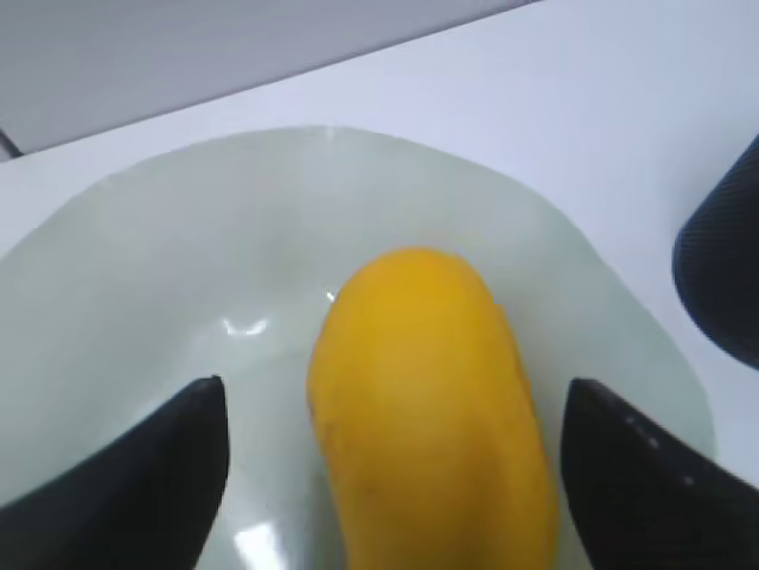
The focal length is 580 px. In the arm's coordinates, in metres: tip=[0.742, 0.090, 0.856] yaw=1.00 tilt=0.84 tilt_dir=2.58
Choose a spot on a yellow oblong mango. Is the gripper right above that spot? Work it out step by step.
Yellow oblong mango: pixel (425, 424)
Spot straight below the gripper: (392, 458)
Gap right in the picture ≈ 0.008 m
Gap up in the picture ≈ 0.008 m
Picture right, in the arm's axes = (cos(yaw), sin(yaw)) = (cos(1.00), sin(1.00)) = (0.540, 0.841)
Picture up, in the arm's axes = (-sin(yaw), cos(yaw)) = (-0.841, 0.540)
Move = gap right × picture right + gap up × picture up = 0.008 × (0.540, 0.841) + 0.008 × (-0.841, 0.540) = (-0.002, 0.011) m
New position = tip + move = (0.742, 0.090) + (-0.002, 0.011) = (0.740, 0.101) m
Length of the move = √((-0.002)² + 0.011²) = 0.011 m
Lined up (within 0.02 m)? 0.011 < 0.02, so yes
